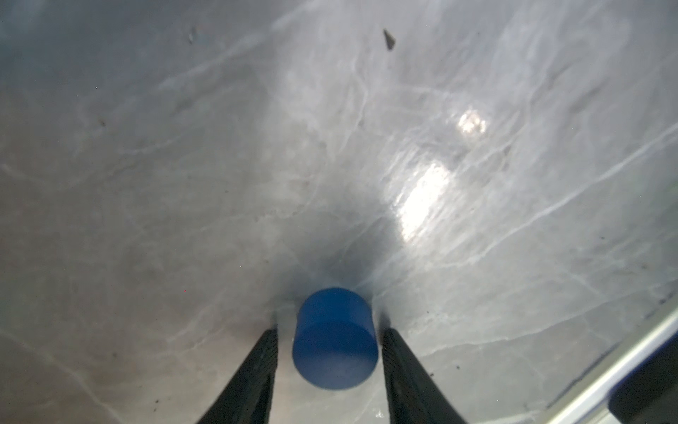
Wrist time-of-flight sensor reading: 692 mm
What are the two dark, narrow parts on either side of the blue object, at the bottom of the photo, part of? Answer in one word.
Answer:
gripper
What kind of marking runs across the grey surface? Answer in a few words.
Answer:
pale, irregular veins
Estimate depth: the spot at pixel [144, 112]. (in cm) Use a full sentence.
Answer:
The distance from the camera to the spot at pixel [144, 112] is 7.3 cm.
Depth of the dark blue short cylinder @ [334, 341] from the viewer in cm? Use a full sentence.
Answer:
In camera coordinates, the dark blue short cylinder @ [334, 341] has a depth of 7.9 cm.
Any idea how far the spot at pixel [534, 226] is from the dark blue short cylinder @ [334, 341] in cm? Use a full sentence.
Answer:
Taking depth into account, the spot at pixel [534, 226] and the dark blue short cylinder @ [334, 341] are 7.9 cm apart.
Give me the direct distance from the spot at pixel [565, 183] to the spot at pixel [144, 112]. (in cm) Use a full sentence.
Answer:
A string stretched from the spot at pixel [565, 183] to the spot at pixel [144, 112] would measure 13.8 cm.
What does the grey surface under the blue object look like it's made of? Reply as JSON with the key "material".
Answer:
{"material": "marble or marble-look stone"}
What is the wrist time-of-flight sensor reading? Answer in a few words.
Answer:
692 mm
